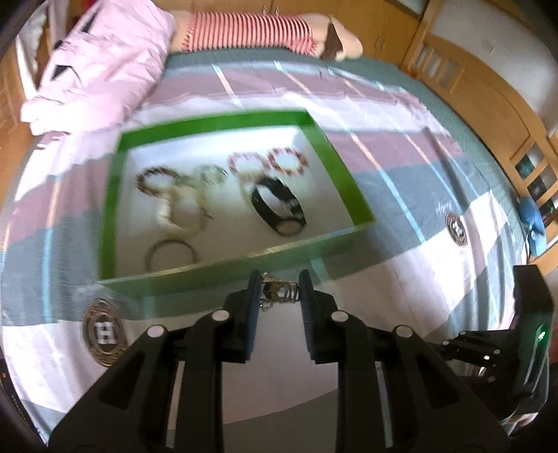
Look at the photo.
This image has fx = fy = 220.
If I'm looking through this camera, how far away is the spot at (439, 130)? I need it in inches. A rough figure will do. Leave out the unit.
23
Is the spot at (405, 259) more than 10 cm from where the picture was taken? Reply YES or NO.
YES
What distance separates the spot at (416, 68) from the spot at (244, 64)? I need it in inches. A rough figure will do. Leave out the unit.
53
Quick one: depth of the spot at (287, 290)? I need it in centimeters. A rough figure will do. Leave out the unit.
12
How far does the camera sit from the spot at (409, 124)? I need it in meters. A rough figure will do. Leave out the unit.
0.52
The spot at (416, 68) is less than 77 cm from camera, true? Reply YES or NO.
NO
